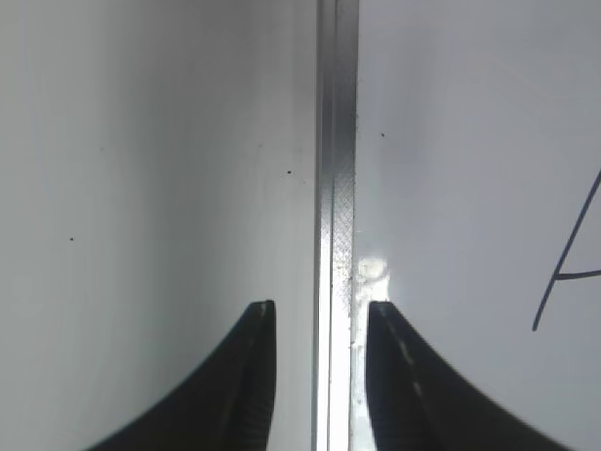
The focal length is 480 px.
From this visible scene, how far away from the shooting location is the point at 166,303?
248mm

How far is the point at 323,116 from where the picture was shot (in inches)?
9.12

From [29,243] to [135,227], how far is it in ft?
0.175

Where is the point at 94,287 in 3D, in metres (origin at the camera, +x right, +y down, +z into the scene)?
(-0.105, 0.031, 0.247)

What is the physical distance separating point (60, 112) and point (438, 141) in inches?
7.26

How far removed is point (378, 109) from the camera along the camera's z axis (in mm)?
230

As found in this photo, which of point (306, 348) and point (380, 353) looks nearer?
point (380, 353)

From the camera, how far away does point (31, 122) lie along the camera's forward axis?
23.5 cm

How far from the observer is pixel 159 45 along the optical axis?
229 millimetres

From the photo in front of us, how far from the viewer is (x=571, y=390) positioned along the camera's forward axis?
0.819ft

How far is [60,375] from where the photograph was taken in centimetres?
25.5

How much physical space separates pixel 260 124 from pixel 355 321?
110mm

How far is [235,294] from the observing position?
247 millimetres

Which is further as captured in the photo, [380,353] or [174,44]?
[174,44]

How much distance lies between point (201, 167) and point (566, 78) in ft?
0.590

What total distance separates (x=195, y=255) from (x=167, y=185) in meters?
0.037

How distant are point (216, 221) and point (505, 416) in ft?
0.610

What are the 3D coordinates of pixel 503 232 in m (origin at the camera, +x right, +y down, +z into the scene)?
(0.100, 0.004, 0.238)

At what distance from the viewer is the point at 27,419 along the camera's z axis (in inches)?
10.18

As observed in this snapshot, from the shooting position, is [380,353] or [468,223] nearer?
[380,353]

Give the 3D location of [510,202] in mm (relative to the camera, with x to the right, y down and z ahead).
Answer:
(103, -11, 235)
